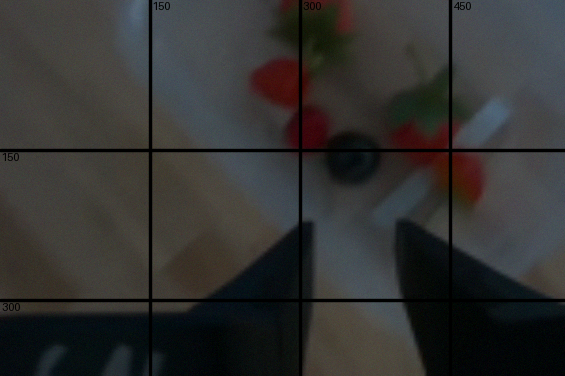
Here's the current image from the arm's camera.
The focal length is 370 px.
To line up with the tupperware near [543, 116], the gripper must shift right.
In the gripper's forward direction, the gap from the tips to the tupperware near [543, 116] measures 80 millimeters.
